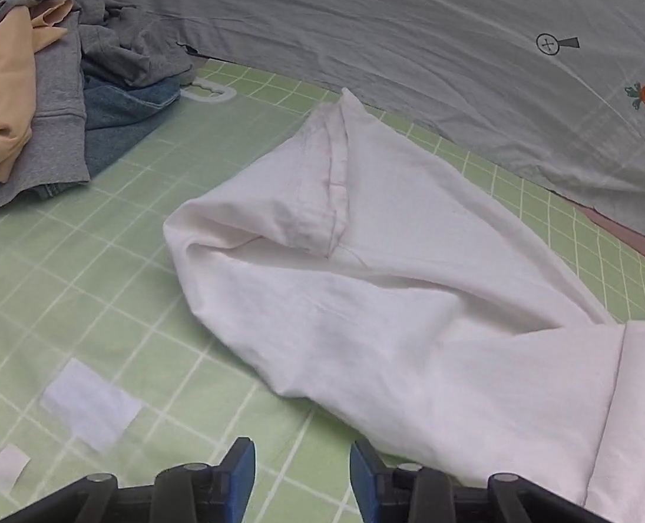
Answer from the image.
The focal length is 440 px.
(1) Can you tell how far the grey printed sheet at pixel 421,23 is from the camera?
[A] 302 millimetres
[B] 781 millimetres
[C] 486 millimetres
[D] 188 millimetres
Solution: C
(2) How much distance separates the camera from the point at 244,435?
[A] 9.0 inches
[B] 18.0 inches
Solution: A
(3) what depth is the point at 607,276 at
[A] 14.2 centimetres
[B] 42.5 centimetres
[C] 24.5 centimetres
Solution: B
